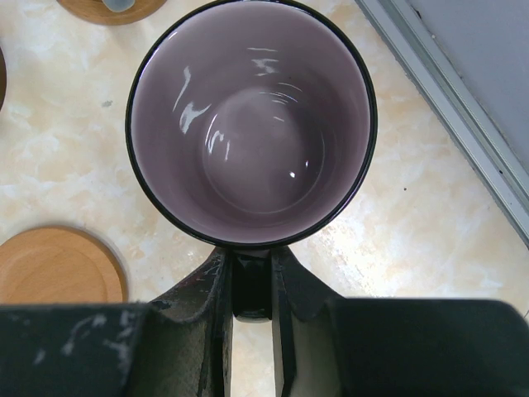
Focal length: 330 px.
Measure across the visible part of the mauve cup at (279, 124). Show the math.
True size ≈ 9.0 cm
Edge pixels: (126, 124), (377, 124)
Size in the image = 377 - 126 = 251 px
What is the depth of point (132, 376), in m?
0.038
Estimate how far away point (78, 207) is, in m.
0.205
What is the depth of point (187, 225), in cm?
11.7
